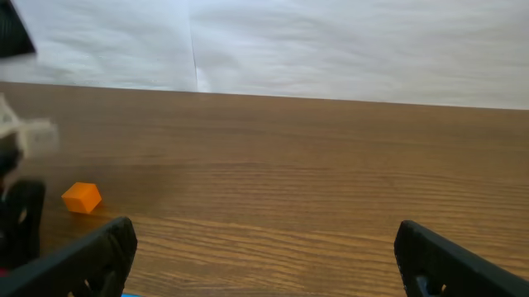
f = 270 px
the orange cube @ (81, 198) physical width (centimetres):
4.4
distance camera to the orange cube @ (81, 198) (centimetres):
31.9
